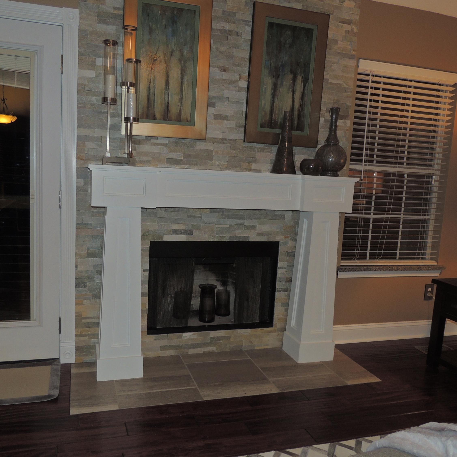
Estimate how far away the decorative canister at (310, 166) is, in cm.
271.8
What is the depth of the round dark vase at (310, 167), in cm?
271.8
